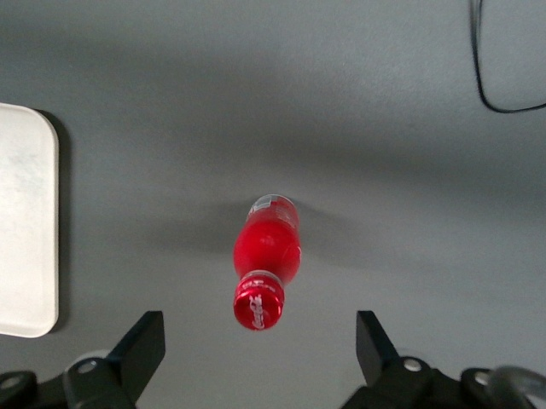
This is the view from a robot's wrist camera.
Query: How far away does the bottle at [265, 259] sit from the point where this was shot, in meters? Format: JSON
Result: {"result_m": 0.211}
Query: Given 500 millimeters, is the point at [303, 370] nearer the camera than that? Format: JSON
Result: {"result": true}
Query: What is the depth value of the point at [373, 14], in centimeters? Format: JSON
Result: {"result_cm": 30.5}
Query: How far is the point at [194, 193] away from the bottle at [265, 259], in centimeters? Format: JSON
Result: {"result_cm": 16.5}
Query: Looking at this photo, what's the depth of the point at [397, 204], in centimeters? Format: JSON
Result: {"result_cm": 34.4}
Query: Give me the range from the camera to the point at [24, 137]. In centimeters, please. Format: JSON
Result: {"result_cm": 33.6}
